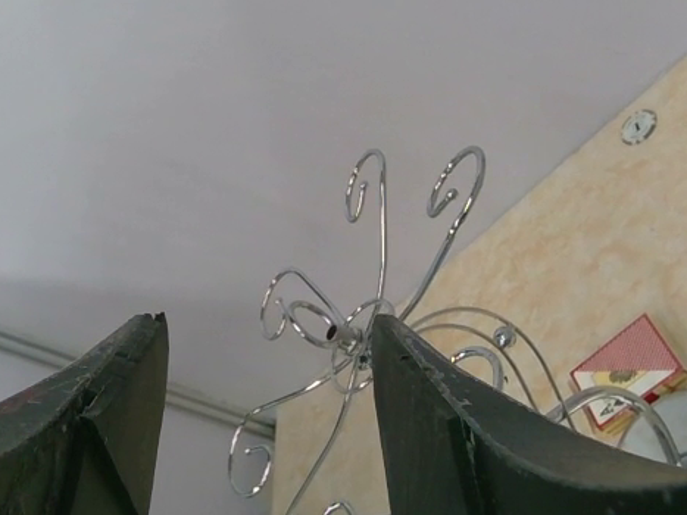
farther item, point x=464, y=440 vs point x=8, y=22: point x=8, y=22
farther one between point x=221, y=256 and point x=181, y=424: point x=181, y=424
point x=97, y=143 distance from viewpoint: 74.1 centimeters
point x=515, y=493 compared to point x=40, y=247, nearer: point x=515, y=493
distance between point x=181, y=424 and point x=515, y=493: 111.0 centimeters
